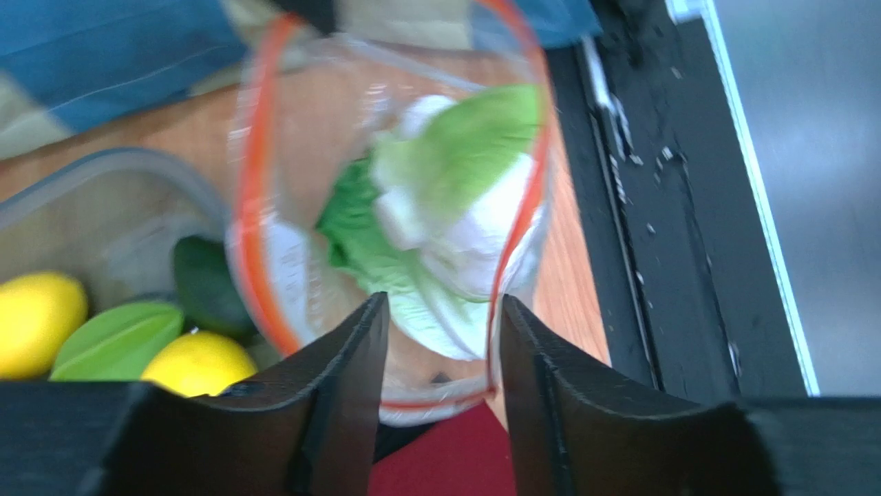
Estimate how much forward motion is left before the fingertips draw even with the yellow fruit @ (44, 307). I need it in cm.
10.0
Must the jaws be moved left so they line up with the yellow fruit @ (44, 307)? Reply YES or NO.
YES
